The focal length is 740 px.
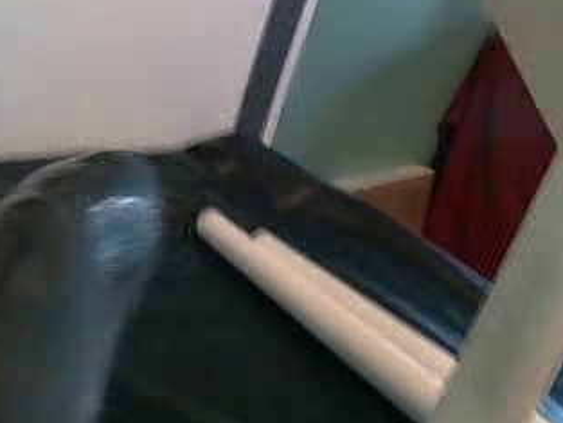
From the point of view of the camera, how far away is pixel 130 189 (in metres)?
0.090

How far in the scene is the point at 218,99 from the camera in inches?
32.05

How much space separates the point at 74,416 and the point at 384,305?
558mm

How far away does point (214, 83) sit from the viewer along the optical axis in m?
0.799

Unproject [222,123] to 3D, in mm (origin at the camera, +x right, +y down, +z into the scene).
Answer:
(-67, -102, 835)

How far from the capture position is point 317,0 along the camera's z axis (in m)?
0.865

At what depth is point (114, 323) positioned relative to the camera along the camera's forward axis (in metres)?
0.085

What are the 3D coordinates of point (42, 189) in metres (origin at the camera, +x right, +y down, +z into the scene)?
(-0.029, -0.003, 0.090)

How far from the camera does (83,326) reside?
76 mm

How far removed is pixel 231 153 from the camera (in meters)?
0.831

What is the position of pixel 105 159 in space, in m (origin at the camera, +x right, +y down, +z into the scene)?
(-0.022, -0.007, 0.094)

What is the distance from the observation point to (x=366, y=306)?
1.855 feet

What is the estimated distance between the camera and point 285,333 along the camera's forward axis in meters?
0.543
